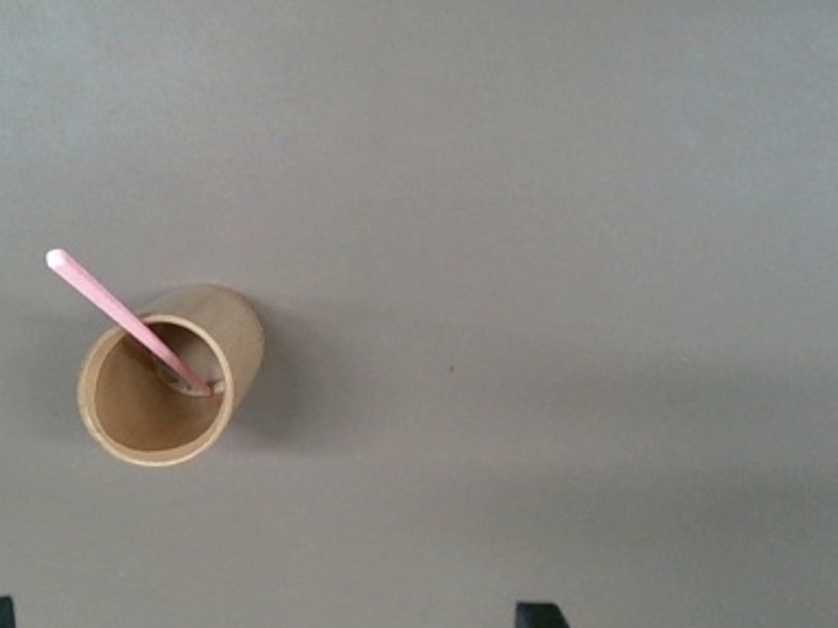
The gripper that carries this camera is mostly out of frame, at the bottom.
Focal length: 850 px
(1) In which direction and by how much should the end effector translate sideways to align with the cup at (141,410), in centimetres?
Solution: Should be 10 cm left.
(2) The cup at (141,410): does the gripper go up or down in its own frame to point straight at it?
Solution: It's down.
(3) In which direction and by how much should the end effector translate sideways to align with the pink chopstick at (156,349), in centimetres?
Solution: Should be 7 cm left.
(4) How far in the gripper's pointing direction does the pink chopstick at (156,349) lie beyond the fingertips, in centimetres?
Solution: Roughly 27 cm ahead of the tips.
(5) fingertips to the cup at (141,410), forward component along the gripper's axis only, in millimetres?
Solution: It's 332 mm.
